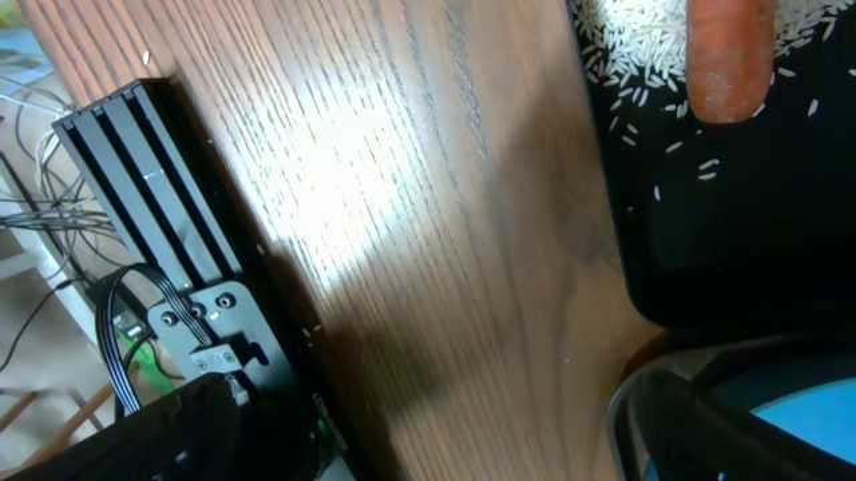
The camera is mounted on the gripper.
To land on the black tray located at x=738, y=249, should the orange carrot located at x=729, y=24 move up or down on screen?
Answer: down
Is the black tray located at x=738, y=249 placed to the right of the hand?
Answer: yes
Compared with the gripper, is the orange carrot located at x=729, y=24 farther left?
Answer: no
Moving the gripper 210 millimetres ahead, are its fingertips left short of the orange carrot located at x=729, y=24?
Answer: no
